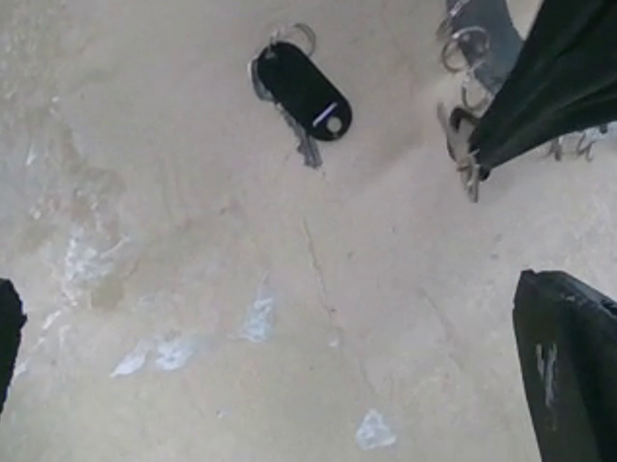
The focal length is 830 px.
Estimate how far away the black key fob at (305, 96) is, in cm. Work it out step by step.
True size ≈ 4.8 cm
Opposite edges: (262, 53), (343, 133)
Size in the image = √((343 − 262)² + (133 − 53)²) = 114 px
Distance = focal length × true size / size in the image = 830 × 4.8 / 114 = 34.9 cm
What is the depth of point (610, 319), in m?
0.117
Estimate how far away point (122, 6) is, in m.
0.342
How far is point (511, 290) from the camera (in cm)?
36.6
